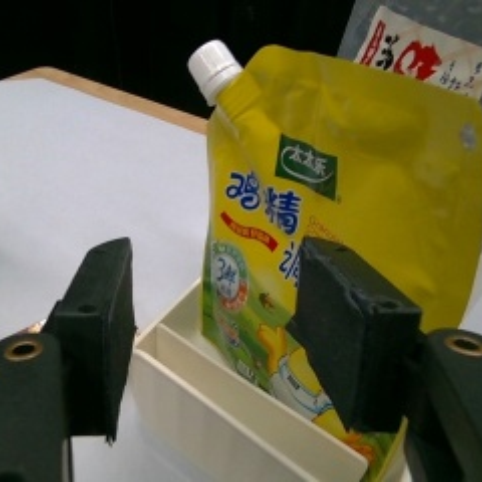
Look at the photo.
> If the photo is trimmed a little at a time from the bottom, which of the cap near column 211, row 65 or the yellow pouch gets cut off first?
the yellow pouch
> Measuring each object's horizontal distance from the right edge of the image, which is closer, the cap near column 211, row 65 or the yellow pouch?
the yellow pouch
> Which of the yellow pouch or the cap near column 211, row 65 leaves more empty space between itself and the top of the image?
the yellow pouch
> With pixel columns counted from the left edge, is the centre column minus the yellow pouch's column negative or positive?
negative
